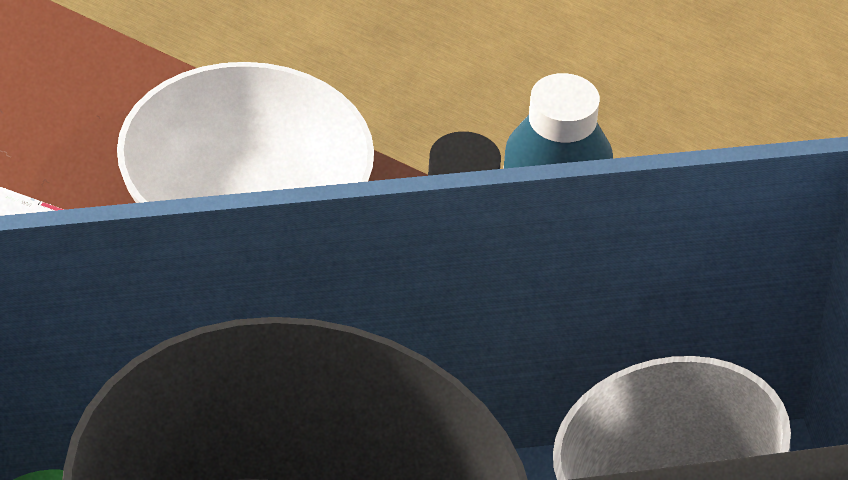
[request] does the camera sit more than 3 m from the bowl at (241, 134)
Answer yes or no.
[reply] no
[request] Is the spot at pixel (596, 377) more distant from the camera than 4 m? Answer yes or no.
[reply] no
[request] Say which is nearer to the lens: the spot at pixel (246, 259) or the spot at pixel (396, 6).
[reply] the spot at pixel (246, 259)
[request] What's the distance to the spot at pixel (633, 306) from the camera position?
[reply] 1.57 m
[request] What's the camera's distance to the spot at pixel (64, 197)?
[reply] 1.72 m
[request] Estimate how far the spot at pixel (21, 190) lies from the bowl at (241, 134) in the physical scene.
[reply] 0.11 m
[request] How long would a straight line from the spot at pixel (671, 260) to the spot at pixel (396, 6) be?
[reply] 1.25 m
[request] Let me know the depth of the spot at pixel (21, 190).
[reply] 1.72 m
